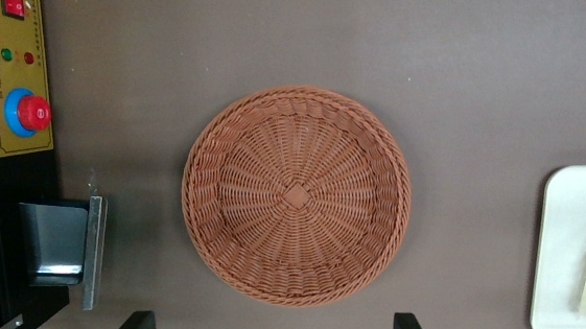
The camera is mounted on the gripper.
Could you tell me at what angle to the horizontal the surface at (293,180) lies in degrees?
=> 1°
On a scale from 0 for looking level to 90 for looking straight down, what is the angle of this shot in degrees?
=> 79°
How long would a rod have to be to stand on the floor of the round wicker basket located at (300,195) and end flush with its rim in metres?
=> 0.045m
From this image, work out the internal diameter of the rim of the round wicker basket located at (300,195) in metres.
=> 0.272m
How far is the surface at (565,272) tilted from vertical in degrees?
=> 90°
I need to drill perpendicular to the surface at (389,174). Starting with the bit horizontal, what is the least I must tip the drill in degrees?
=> 30°
